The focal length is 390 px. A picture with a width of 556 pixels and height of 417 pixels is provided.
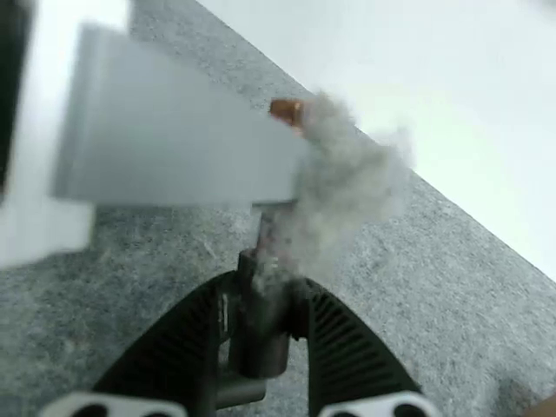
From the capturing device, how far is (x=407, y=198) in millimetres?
407

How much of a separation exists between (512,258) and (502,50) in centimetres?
20.4

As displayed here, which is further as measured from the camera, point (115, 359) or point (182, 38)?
point (182, 38)

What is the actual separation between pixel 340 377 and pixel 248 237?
19.3 cm

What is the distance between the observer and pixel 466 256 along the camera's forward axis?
0.371 meters

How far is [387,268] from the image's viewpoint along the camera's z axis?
0.312m

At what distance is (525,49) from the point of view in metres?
0.356

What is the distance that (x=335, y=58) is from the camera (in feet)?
1.537

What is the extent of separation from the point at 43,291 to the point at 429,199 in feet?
1.184

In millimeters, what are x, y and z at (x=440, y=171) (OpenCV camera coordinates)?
(168, -42, 437)

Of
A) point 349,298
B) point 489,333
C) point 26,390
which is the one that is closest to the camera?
point 26,390

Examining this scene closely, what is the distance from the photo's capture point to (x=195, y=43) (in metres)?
0.472

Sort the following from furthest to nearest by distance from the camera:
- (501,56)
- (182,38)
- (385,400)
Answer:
(182,38) → (501,56) → (385,400)

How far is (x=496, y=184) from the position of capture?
40.6 cm

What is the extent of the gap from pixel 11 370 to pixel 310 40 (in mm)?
443

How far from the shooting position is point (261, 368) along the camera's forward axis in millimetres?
114

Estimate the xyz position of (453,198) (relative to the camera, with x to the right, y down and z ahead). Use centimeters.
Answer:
(18.3, -1.2, 43.6)

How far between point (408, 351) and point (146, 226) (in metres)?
0.187

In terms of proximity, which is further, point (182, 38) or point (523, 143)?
point (182, 38)

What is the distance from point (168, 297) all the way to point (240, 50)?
386mm

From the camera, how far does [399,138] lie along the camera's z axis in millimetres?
453

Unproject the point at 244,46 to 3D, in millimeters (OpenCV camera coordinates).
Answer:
(-59, -216, 524)

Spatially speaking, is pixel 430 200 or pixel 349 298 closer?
pixel 349 298
